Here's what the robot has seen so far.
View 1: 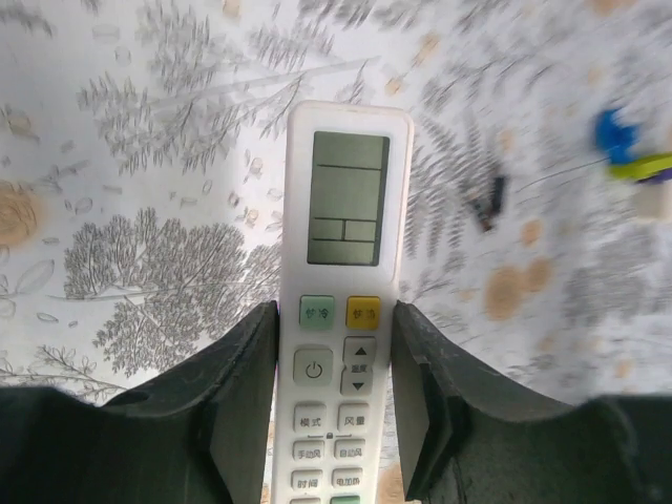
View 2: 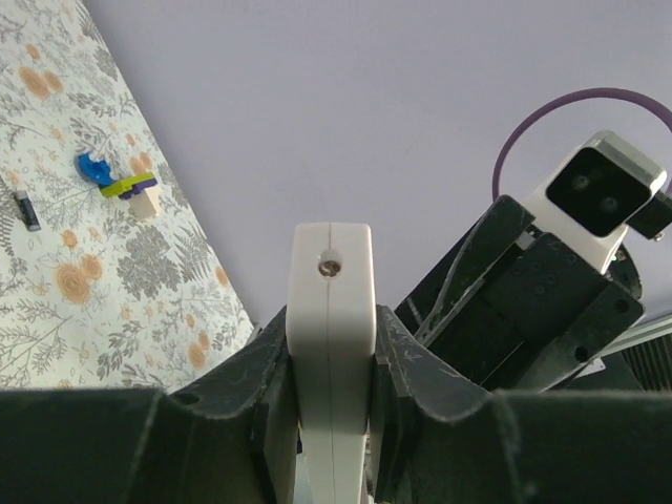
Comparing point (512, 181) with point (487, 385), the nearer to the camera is point (487, 385).
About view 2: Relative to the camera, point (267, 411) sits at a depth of 6.9 centimeters.
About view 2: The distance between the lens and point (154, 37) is 79.2 centimeters.
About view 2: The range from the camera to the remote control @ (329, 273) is 10.8 centimeters.
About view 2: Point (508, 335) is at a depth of 23.2 centimeters.
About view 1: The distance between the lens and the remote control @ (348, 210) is 12.9 centimeters.
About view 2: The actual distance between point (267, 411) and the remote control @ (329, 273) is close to 4.4 centimeters.
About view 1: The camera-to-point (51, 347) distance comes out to 22.2 centimeters.
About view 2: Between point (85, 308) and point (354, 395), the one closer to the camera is point (354, 395).
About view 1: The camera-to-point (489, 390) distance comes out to 7.8 centimeters.
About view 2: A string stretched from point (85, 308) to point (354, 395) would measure 46.0 centimeters.
